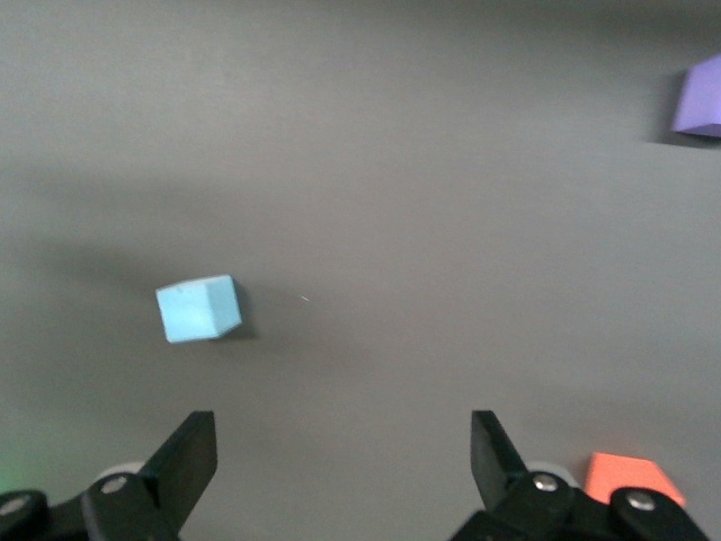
Suppose someone rolled the blue block at (199, 308) directly at the orange block at (633, 477). Would it head toward the left or right of the photo?
right
Poking the blue block at (199, 308) so it moves away from the image's vertical centre line: left or right side?
right
